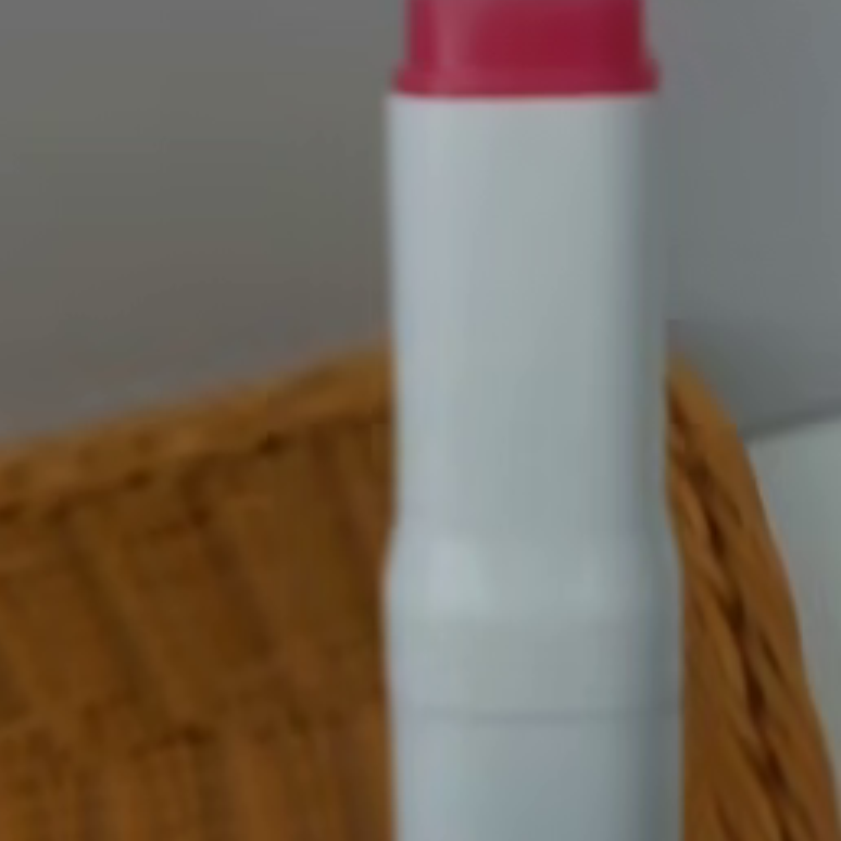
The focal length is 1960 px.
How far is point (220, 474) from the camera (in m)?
0.349
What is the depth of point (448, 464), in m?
0.097
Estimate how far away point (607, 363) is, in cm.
9.5
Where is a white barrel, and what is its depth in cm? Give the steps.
Pixel: (529, 555)
Edges: (389, 619), (679, 619)
Apparent size = 679 - 389 = 290 px
Physical size ≈ 1.5 cm
Depth = focal length × physical size / apparent size = 1960 × 1.5 / 290 = 10.1 cm
